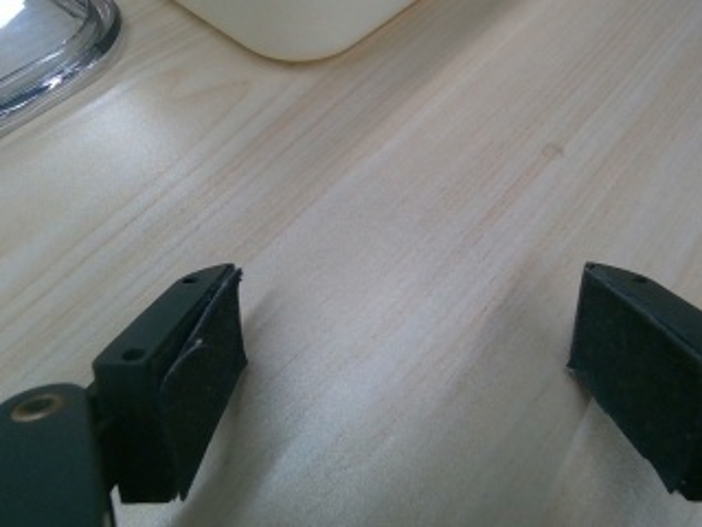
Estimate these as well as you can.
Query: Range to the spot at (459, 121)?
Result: 14.1 centimetres.
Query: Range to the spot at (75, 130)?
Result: 14.1 centimetres.
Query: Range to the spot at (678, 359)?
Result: 6.4 centimetres.
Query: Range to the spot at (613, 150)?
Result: 13.4 centimetres.
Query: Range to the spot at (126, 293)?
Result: 11.4 centimetres.
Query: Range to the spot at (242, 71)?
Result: 15.3 centimetres.
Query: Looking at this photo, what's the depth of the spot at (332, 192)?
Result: 12.8 centimetres.
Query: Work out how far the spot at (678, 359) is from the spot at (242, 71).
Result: 14.1 centimetres.
